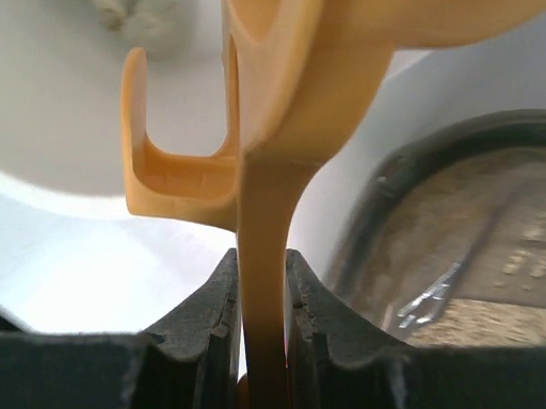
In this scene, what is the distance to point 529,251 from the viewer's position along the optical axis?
14.4cm

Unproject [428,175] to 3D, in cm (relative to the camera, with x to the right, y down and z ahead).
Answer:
(5.3, -1.0, 14.1)

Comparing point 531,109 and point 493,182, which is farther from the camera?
point 531,109

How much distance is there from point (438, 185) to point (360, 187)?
0.251 feet

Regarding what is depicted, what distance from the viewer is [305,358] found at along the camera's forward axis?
0.235ft

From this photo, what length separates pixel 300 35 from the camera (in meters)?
0.063

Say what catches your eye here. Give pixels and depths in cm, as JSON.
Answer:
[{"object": "litter box", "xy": [501, 230], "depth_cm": 13.8}, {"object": "scoop handle", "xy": [265, 219], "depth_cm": 9.0}]

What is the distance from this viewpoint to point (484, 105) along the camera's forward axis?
0.195 meters

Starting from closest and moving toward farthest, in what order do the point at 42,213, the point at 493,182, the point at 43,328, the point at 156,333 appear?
the point at 156,333 → the point at 493,182 → the point at 42,213 → the point at 43,328

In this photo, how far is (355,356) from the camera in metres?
0.069

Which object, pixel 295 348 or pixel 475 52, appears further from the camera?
pixel 475 52

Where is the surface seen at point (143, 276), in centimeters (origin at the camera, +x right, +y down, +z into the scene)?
(-7.7, 4.3, 24.6)

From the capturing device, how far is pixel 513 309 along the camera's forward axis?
0.159m

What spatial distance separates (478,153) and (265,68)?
9.3cm

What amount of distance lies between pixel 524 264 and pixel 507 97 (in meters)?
0.087

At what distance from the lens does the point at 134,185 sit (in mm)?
124

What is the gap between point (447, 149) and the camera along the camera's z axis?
5.54 inches

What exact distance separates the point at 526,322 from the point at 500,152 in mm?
67
